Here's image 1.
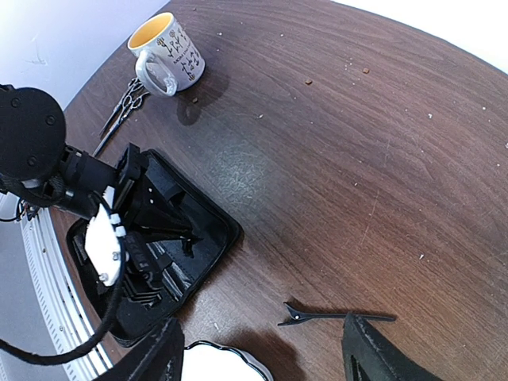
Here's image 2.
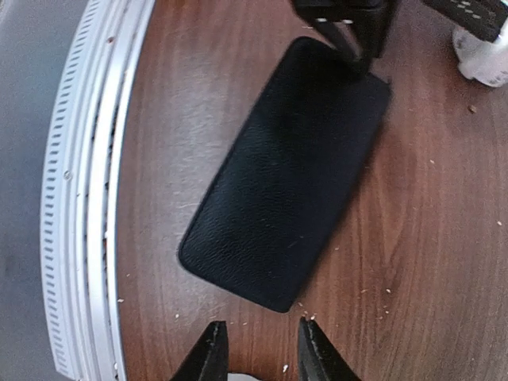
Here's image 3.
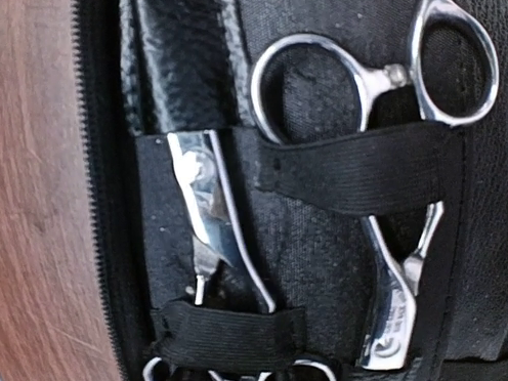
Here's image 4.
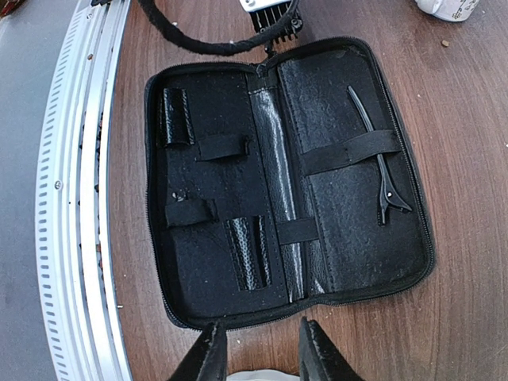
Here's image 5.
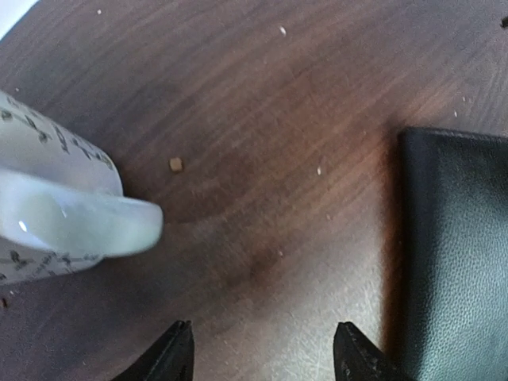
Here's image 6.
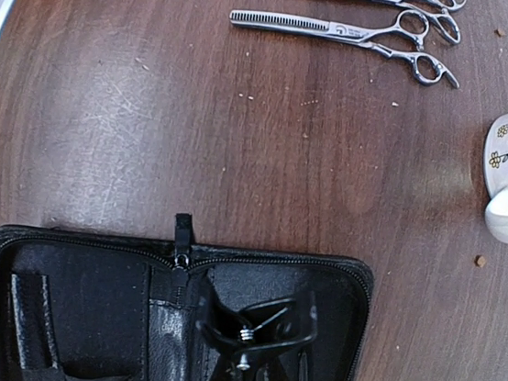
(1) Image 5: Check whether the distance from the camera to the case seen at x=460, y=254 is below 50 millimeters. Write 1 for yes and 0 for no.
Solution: 0
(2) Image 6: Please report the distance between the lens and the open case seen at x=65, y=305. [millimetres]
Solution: 133 millimeters
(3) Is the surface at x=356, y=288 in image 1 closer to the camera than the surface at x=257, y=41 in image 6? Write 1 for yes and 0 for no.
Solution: 0
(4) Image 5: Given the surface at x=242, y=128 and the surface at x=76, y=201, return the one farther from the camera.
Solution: the surface at x=242, y=128
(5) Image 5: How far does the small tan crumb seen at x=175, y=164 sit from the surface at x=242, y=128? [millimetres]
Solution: 48 millimeters
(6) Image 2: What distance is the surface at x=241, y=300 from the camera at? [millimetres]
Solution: 234 millimeters
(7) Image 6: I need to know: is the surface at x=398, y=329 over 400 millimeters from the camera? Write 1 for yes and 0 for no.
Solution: 0
